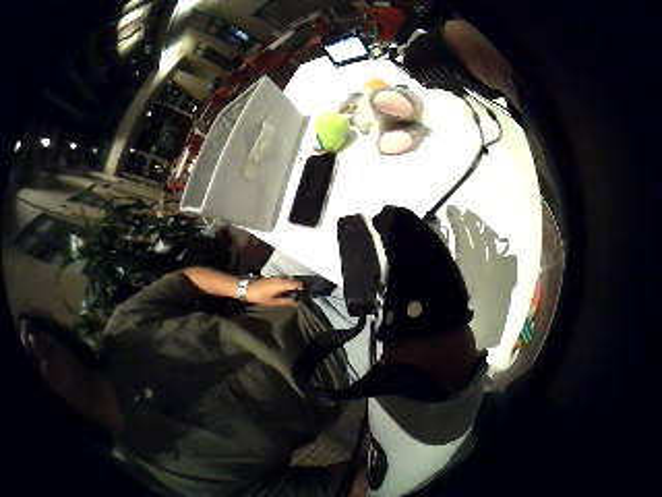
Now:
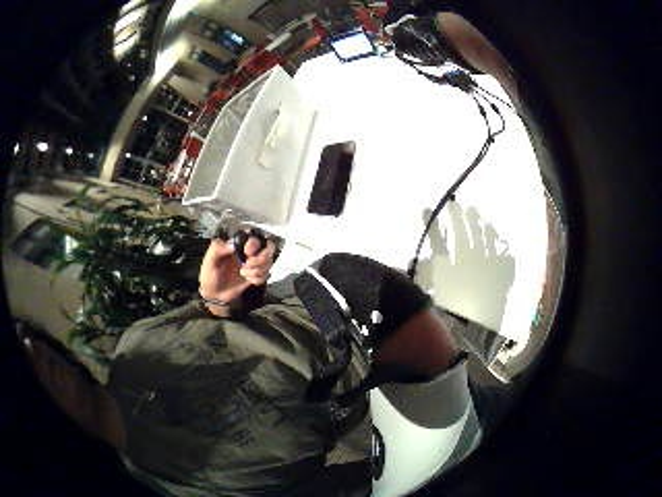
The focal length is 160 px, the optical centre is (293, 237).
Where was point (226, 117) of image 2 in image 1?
[221, 123]
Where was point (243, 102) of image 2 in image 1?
[235, 110]
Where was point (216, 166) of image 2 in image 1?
[208, 175]
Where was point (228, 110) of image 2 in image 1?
[222, 117]
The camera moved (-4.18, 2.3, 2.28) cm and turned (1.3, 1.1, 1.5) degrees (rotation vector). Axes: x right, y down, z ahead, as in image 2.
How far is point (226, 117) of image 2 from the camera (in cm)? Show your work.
Match in image 1: (221, 123)
Lens distortion: too large to triangulate
Estimated depth ≈ 35.8 cm
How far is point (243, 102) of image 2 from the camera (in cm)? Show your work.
Match in image 1: (235, 110)
Lens distortion: too large to triangulate
Estimated depth ≈ 32.8 cm
